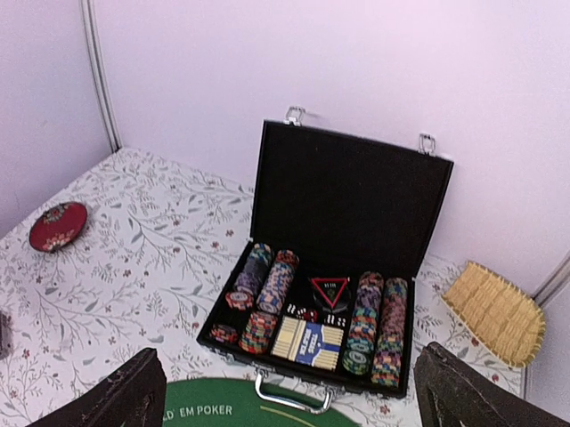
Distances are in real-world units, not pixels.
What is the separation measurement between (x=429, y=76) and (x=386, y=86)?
0.070m

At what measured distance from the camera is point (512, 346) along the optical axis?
382 mm

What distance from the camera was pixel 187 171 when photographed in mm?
736

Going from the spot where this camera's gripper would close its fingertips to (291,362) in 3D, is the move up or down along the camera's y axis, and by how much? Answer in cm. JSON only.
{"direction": "down", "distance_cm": 14.7}

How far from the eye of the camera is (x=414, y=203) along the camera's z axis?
0.434 meters

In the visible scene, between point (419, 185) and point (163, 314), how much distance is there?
44.5 centimetres

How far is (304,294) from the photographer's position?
46.4 centimetres

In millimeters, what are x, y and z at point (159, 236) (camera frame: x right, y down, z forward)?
(-251, 49, 567)

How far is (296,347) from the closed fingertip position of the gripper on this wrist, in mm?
325

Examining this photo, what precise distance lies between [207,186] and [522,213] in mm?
656

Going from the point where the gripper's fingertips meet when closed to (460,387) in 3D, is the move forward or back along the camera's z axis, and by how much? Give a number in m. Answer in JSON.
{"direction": "back", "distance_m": 0.027}

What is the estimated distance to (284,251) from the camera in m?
0.496

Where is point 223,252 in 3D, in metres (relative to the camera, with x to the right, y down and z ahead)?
(-0.114, 0.075, 0.546)

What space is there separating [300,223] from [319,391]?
26.3 cm

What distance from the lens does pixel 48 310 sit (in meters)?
0.411

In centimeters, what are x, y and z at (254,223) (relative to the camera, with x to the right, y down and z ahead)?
(-5.5, 2.1, 51.7)

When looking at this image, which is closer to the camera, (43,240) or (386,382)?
(386,382)

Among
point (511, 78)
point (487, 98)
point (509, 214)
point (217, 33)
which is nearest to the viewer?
point (511, 78)

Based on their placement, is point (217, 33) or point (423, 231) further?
point (217, 33)

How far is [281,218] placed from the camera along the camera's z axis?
0.501 metres

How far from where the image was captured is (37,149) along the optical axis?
0.610 meters

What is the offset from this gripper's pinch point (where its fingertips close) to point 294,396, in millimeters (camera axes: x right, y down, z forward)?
(9, 197, 264)

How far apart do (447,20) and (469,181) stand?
259 mm

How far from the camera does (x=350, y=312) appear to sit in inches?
17.40

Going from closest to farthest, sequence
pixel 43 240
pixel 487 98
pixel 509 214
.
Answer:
pixel 487 98 → pixel 509 214 → pixel 43 240

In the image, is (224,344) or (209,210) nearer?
(224,344)

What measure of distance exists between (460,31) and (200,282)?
1.837 feet
